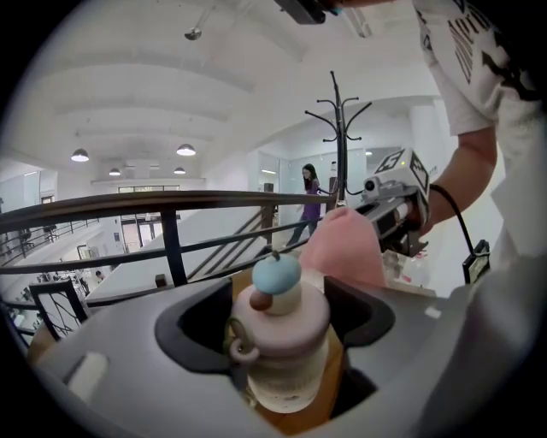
[request] I need to know which is nearer the camera, the surface at [277, 154] or the coat stand at [340, 145]. Tell me briefly.
[reply] The coat stand at [340, 145] sits closer.
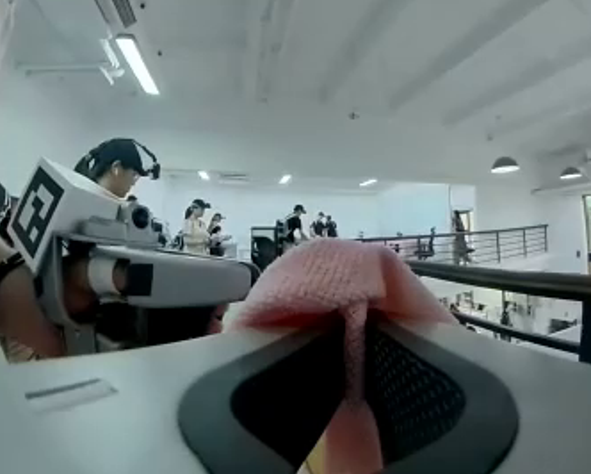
[request] I need to know which is nearer the camera, the surface at [321, 123] or the cloth at [326, 278]. Tell me briefly.
[reply] The cloth at [326, 278] sits closer.
